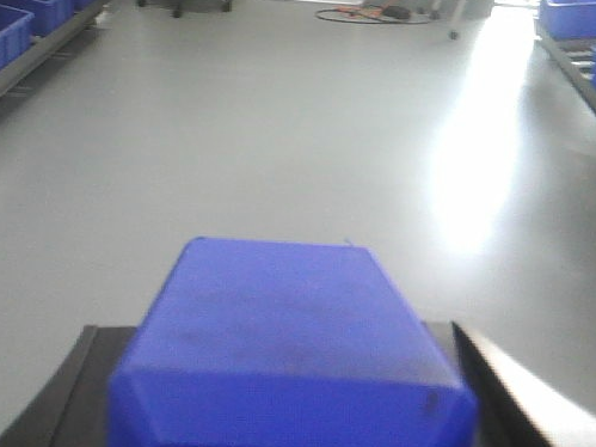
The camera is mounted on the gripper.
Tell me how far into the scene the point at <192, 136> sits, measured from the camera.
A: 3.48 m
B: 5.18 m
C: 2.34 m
C
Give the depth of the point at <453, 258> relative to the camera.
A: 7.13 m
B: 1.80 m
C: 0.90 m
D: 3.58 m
B
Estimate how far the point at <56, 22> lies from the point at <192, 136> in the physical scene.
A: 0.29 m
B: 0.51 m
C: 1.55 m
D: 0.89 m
D
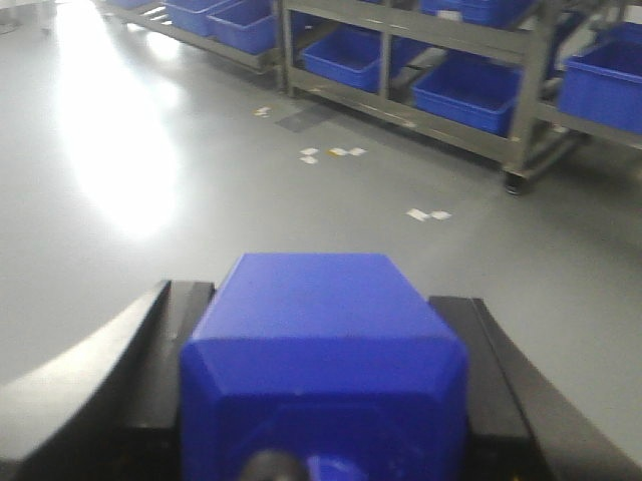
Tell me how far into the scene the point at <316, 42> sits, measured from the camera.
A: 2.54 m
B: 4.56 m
A
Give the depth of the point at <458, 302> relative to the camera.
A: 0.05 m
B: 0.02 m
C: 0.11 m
C
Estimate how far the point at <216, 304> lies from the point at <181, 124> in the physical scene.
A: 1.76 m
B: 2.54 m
B
